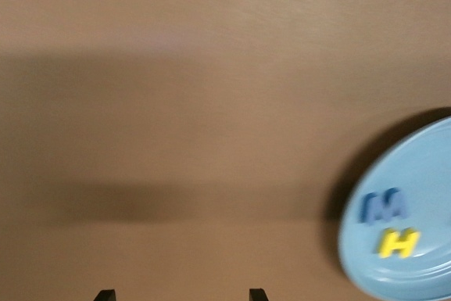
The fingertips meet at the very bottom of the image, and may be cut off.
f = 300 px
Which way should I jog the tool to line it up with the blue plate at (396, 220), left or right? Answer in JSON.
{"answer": "right"}
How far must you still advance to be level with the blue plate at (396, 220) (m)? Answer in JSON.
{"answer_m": 0.12}
